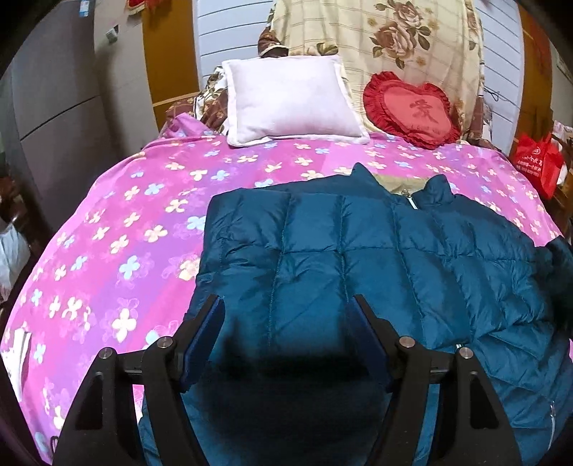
Calculate the distance from the spot at pixel [123, 219] to the spot at pixel [371, 100]. In mm, please. Return JSON.
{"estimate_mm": 891}
How much further from the lens than the spot at pixel [423, 253] is the spot at pixel [123, 219] (mm)? Return JSON.
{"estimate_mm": 136}
How much distance separates the camera from the spot at pixel [428, 105] (mm)? Return JSON.
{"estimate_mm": 634}
How far back from the lens is the spot at pixel [160, 94] (mm)? Return JSON.
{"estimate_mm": 862}
